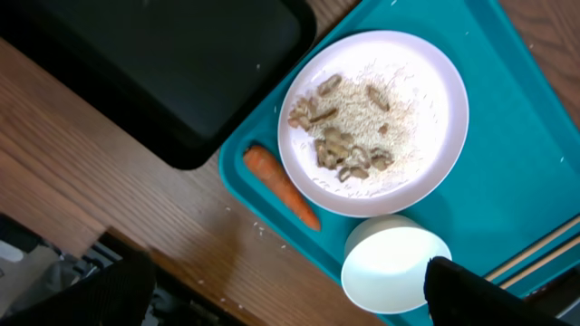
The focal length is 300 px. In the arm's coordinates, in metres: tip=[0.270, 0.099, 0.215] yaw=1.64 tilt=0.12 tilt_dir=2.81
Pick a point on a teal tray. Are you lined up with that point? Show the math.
Teal tray: pixel (506, 197)
Spot straight below the gripper: (280, 127)
Gap right in the picture ≈ 0.263 m
Gap up in the picture ≈ -0.085 m
Picture right, in the arm's axes = (cos(yaw), sin(yaw)) = (cos(1.64), sin(1.64)) = (-0.069, 0.998)
Picture up, in the arm's axes = (-sin(yaw), cos(yaw)) = (-0.998, -0.069)
Move = gap right × picture right + gap up × picture up = 0.263 × (-0.069, 0.998) + (-0.085) × (-0.998, -0.069) = (0.067, 0.268) m
New position = tip + move = (0.270, 0.099) + (0.067, 0.268) = (0.337, 0.367) m
Distance to move = √(0.067² + 0.268²) = 0.276 m
Lined up (within 0.02 m)? 0.276 ≥ 0.02, so no
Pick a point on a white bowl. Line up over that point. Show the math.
White bowl: pixel (355, 200)
Spot straight below the gripper: (280, 127)
Gap right in the picture ≈ 0.083 m
Gap up in the picture ≈ -0.085 m
Picture right, in the arm's axes = (cos(yaw), sin(yaw)) = (cos(1.64), sin(1.64)) = (-0.069, 0.998)
Picture up, in the arm's axes = (-sin(yaw), cos(yaw)) = (-0.998, -0.069)
Move = gap right × picture right + gap up × picture up = 0.083 × (-0.069, 0.998) + (-0.085) × (-0.998, -0.069) = (0.079, 0.089) m
New position = tip + move = (0.270, 0.099) + (0.079, 0.089) = (0.349, 0.188) m
Distance to move = √(0.079² + 0.089²) = 0.119 m
Already lined up (within 0.02 m)? 0.119 ≥ 0.02, so no
